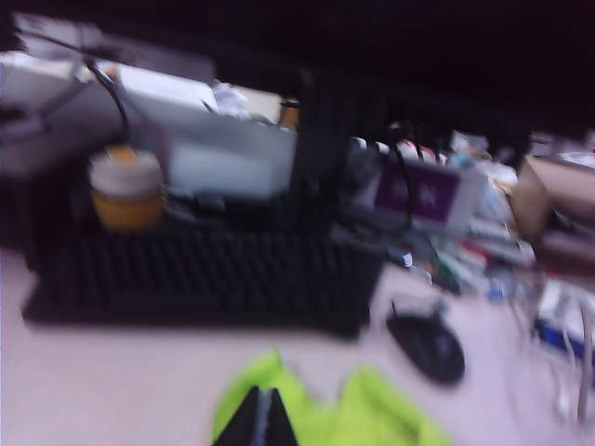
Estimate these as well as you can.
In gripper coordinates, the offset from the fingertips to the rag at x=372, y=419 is 6.4 cm to the right, 24.0 cm down and 17.0 cm forward.
